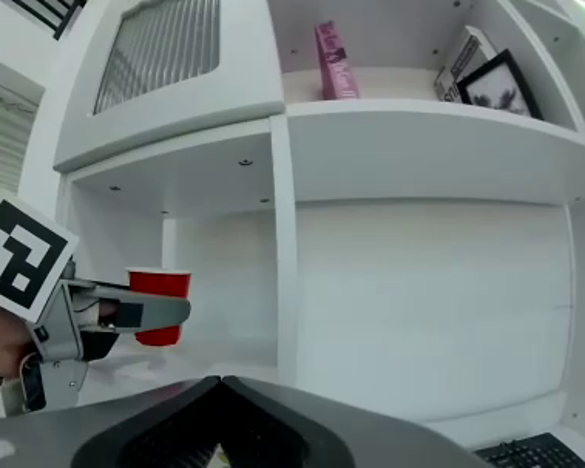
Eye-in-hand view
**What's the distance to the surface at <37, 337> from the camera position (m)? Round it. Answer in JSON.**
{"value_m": 0.08}

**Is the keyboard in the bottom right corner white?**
No, the keyboard in the bottom right corner is black.

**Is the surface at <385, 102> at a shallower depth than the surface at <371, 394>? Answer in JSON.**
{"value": true}

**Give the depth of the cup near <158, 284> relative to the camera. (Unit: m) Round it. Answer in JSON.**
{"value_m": 0.19}

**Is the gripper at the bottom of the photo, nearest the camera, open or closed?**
It looks closed, with its finger tips meeting in the middle.

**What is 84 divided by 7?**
84 divided by 7 is 12.

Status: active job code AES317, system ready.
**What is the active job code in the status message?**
The active job code is AES317.

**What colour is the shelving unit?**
The shelving unit is white.

